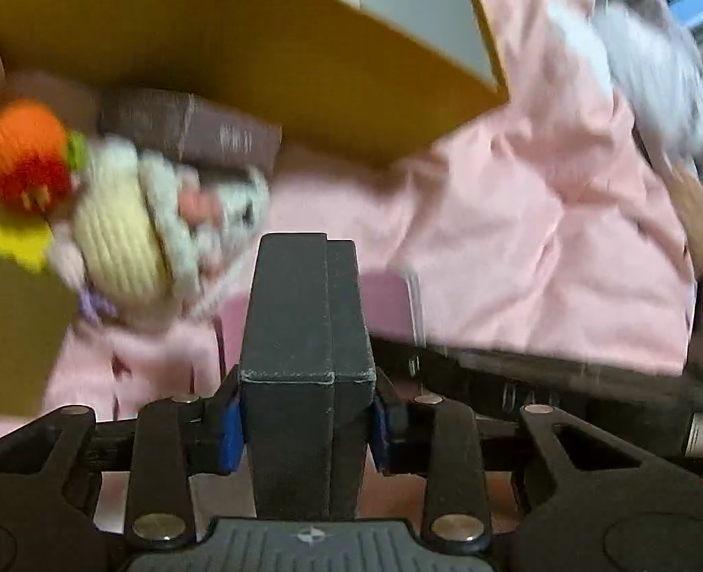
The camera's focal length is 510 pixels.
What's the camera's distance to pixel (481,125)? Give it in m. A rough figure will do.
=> 0.37 metres
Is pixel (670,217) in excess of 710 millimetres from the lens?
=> no
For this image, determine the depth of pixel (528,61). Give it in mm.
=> 367 millimetres
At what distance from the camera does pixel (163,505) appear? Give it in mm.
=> 65 millimetres
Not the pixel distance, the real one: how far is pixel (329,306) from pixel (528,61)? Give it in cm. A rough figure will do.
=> 34 centimetres
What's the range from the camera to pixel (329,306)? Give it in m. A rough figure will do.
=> 0.13 metres
